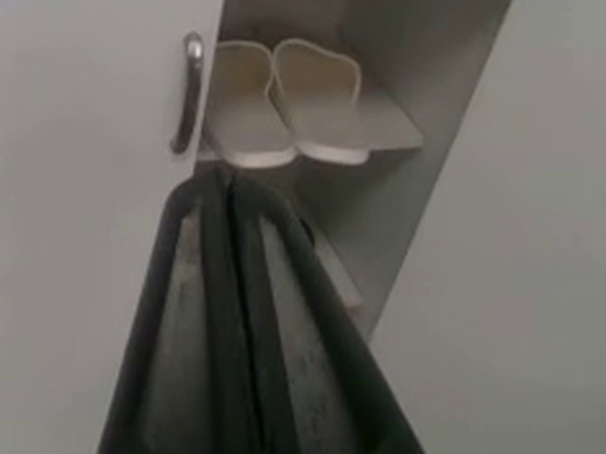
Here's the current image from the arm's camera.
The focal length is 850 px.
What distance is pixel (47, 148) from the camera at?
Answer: 44 cm
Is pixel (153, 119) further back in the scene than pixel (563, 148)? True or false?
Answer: false
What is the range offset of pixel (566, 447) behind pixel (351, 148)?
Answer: 9 cm
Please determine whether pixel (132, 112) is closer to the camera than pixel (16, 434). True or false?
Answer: true
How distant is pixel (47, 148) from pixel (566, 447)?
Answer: 46 cm
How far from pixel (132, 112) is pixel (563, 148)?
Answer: 27 cm
